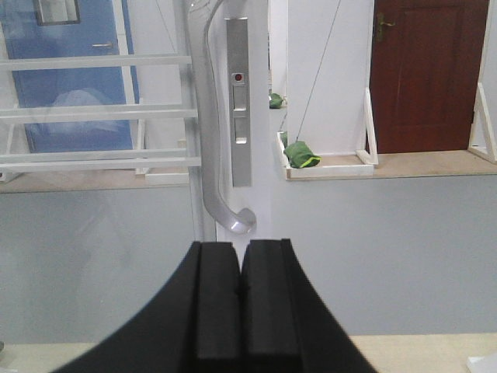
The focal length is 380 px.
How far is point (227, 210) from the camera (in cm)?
47.6
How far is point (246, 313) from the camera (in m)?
0.08
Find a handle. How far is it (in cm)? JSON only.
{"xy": [207, 117], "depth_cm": 43.9}
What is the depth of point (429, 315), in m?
1.42
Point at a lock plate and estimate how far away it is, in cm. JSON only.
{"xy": [241, 100], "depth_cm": 48.8}
